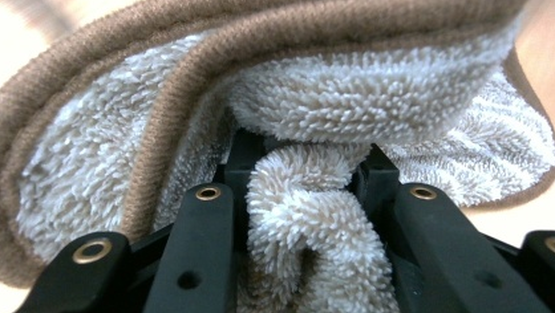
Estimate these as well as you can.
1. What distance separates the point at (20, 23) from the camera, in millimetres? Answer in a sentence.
From where the picture was taken, the point at (20, 23) is about 245 millimetres away.
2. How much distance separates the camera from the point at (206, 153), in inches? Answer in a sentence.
In camera coordinates, the point at (206, 153) has a depth of 3.5 inches.
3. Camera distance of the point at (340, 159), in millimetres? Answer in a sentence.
Relative to the camera, the point at (340, 159) sits at a depth of 78 millimetres.
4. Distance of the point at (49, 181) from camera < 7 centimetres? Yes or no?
No
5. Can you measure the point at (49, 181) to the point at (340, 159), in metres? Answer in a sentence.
Between the point at (49, 181) and the point at (340, 159), the distance is 0.085 metres.
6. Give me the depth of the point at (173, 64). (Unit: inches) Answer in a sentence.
The point at (173, 64) appears at a camera distance of 3.0 inches.
